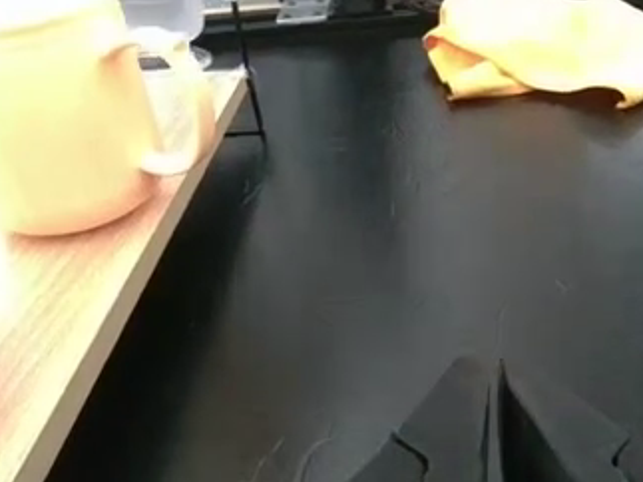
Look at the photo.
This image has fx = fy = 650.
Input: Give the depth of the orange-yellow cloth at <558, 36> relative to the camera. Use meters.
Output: Close to 0.469 meters.
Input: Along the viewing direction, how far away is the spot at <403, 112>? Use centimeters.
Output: Around 46.5 centimeters.
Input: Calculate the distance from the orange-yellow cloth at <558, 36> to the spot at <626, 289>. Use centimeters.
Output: Just about 27.3 centimeters.
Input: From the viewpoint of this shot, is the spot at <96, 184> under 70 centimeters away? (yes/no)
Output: Yes
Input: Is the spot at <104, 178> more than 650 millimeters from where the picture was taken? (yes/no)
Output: No
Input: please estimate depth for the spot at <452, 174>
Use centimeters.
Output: 37.9 centimeters.
